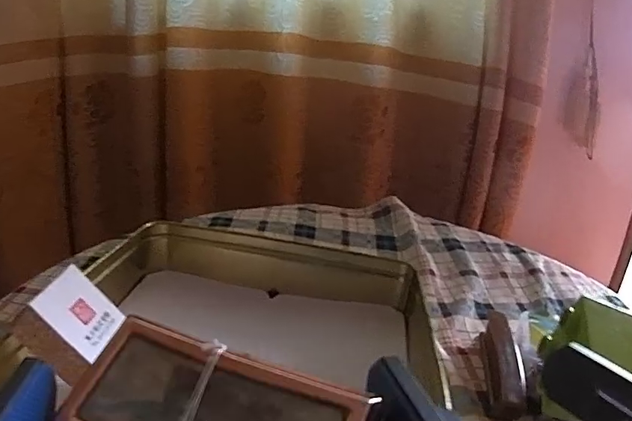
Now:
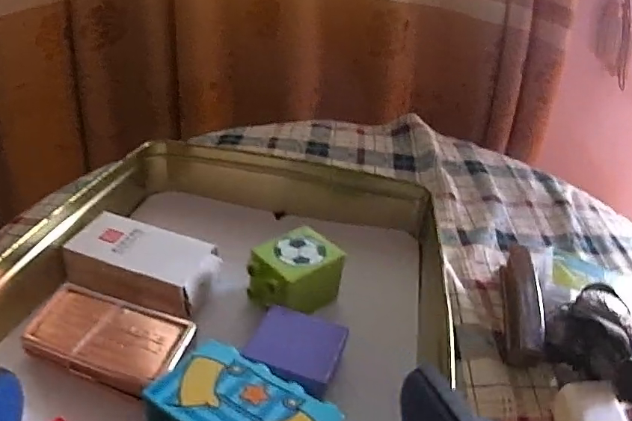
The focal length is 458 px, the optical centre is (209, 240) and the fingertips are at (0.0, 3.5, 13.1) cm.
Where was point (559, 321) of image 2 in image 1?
[537, 375]
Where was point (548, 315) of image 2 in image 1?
[527, 371]
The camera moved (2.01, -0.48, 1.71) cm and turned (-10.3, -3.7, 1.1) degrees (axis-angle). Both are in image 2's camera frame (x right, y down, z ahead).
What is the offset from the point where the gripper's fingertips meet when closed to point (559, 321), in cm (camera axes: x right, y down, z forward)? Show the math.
Match in image 1: (537, 375)
Lens distortion: too large to triangulate
Estimated depth ~ 19.2 cm
Right of the camera ~ 19.0 cm
Down from the camera ~ 4.4 cm
Offset = (right, down, depth) - fingertips = (19.0, 4.4, 19.2) - (0.0, 3.5, 13.1) = (19.0, 0.9, 6.1) cm
Between the fingers? no
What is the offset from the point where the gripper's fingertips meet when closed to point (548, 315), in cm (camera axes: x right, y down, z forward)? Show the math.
Match in image 1: (527, 371)
Lens distortion: too large to triangulate
Estimated depth ~ 20.1 cm
Right of the camera ~ 18.9 cm
Down from the camera ~ 4.1 cm
Offset = (right, down, depth) - fingertips = (18.9, 4.1, 20.1) - (0.0, 3.5, 13.1) = (18.9, 0.6, 7.0) cm
Between the fingers? no
